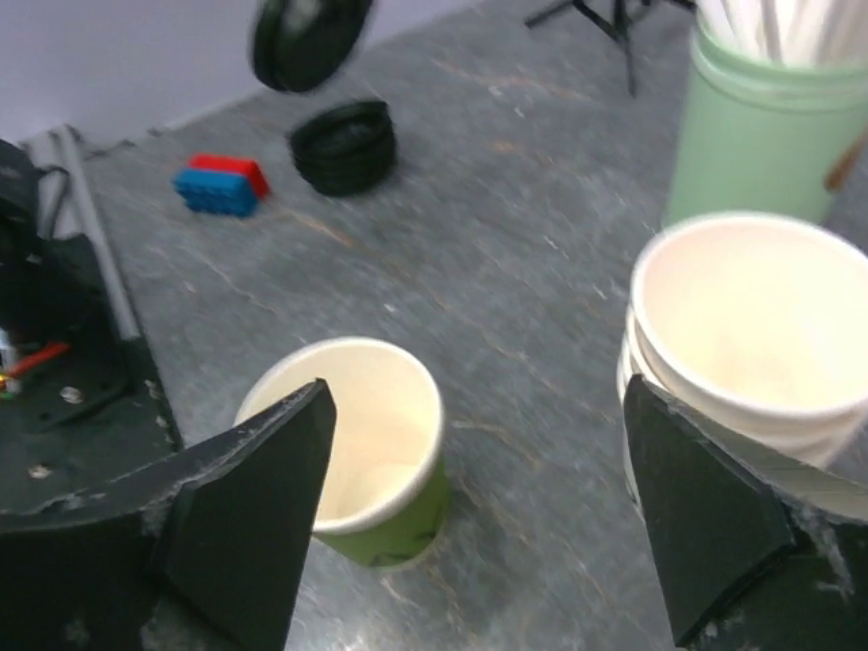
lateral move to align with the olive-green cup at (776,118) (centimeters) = 15.8 to the right
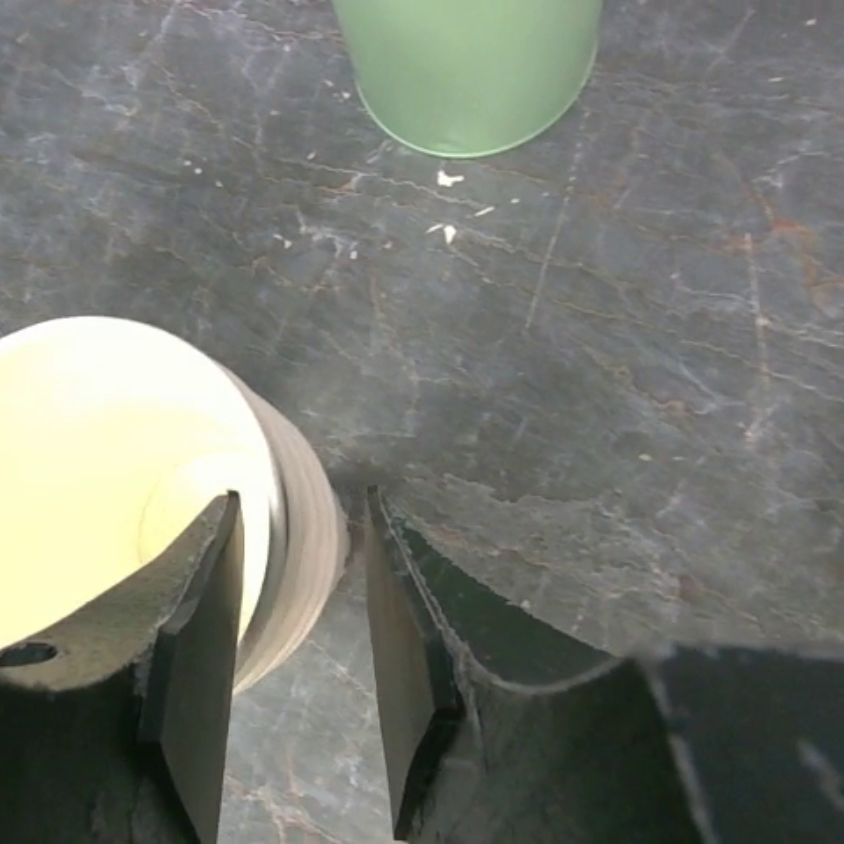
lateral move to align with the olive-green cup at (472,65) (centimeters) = 5.9 to the right
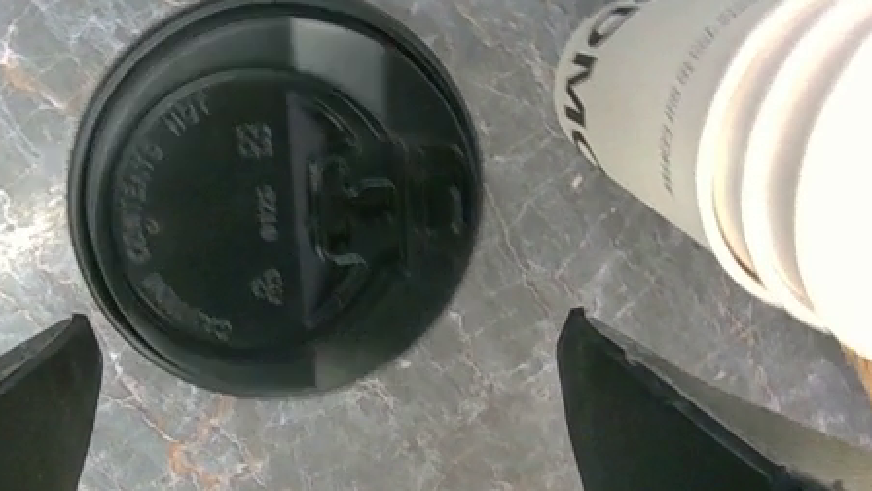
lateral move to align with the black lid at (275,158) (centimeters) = 1.1 to the left
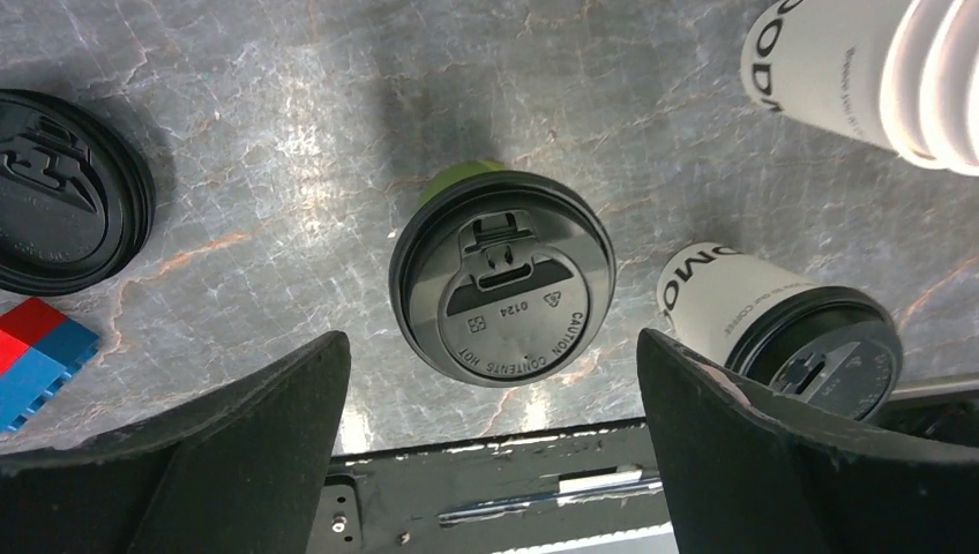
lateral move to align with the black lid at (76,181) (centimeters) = 19.0 to the left
